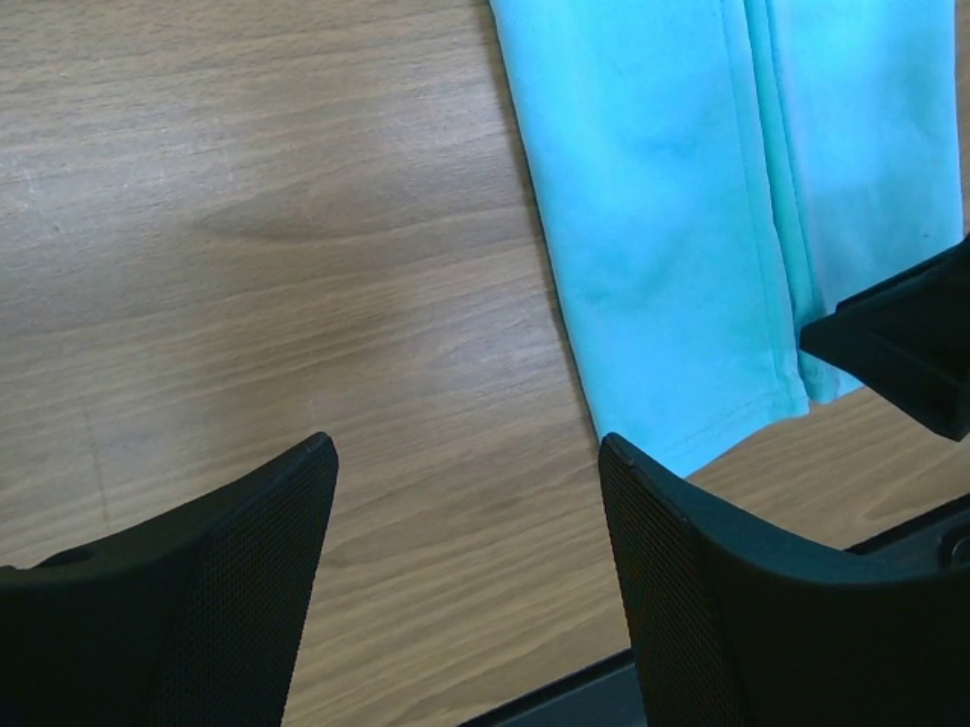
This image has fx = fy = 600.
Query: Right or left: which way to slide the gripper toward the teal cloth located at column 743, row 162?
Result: That's right.
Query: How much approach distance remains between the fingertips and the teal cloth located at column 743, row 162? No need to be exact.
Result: About 16 centimetres, forward only.
